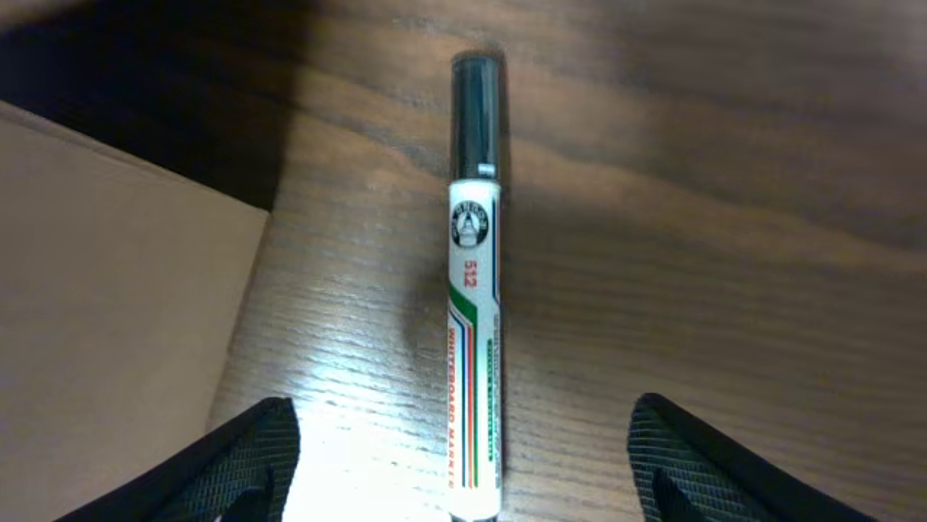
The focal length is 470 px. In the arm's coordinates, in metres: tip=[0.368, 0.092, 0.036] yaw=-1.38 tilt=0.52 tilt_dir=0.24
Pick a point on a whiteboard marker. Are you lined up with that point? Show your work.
Whiteboard marker: pixel (474, 290)
Where the gripper would land: (462, 399)
Offset right in the picture ~ 0.004 m
Offset up in the picture ~ 0.029 m
Picture right, in the arm's axes = (cos(yaw), sin(yaw)) = (cos(-1.38), sin(-1.38)) = (0.190, -0.982)
Picture up, in the arm's axes = (-sin(yaw), cos(yaw)) = (0.982, 0.190)
Move = offset right * picture right + offset up * picture up = 0.004 * (0.190, -0.982) + 0.029 * (0.982, 0.190) = (0.029, 0.002) m
New position = tip + move = (0.368, 0.092) + (0.029, 0.002) = (0.397, 0.094) m
Length of the move = sqrt(0.029**2 + 0.002**2) = 0.029 m
Lined up (within 0.02 m)? 0.029 >= 0.02, so no
